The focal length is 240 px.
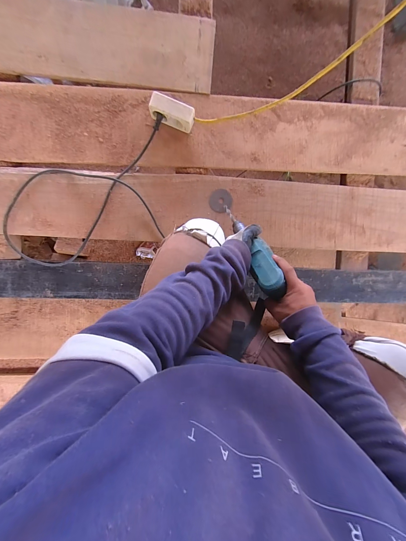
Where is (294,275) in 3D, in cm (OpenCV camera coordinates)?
(17.0, 1.0, 43.5)

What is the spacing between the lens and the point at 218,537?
0.424 ft

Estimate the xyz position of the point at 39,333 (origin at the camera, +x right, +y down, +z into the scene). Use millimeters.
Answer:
(-492, 189, 708)

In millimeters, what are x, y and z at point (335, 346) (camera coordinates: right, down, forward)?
(211, 122, 376)

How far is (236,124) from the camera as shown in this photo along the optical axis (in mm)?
651

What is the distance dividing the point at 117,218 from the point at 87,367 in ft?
1.575

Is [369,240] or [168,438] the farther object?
[369,240]

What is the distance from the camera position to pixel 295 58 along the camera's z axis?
1.699 metres

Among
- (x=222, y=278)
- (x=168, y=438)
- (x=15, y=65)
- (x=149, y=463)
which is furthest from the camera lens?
(x=15, y=65)

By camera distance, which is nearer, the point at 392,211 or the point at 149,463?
the point at 149,463

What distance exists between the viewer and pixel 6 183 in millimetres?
597

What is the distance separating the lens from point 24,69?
1.980ft

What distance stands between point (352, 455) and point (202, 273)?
0.281 meters

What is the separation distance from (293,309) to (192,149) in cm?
49.0

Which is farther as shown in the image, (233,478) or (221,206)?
(221,206)

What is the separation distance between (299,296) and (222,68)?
5.988 ft

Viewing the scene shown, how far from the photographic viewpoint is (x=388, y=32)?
165.8cm

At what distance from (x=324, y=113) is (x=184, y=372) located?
0.794m

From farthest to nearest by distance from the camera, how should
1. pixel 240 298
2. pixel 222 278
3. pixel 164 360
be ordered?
pixel 240 298, pixel 222 278, pixel 164 360

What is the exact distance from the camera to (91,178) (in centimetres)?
61.1

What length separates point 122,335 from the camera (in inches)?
10.82

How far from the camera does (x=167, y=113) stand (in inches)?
22.68

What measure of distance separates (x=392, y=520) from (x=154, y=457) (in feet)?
0.644
